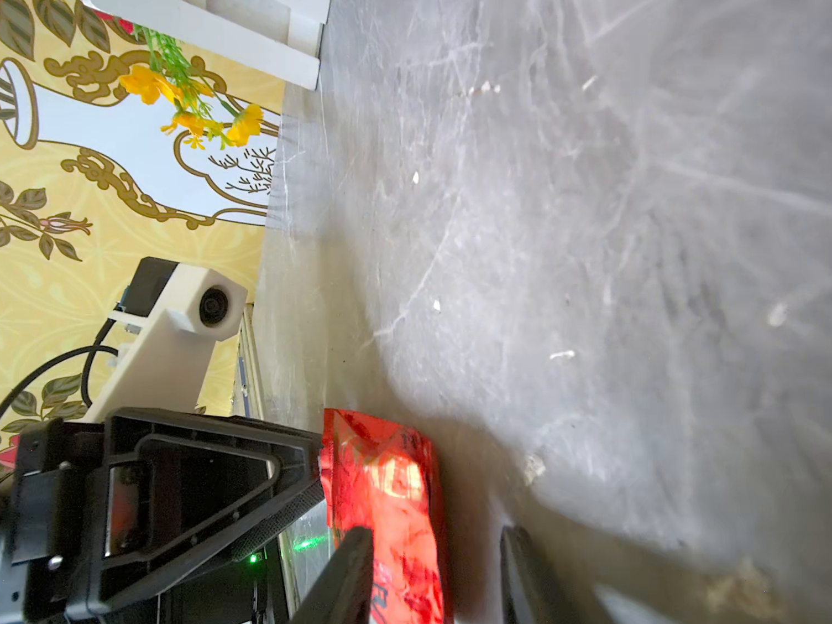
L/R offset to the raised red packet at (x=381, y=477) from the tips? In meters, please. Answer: Left by 0.016 m
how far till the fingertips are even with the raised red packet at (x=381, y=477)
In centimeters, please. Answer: About 2.4 cm
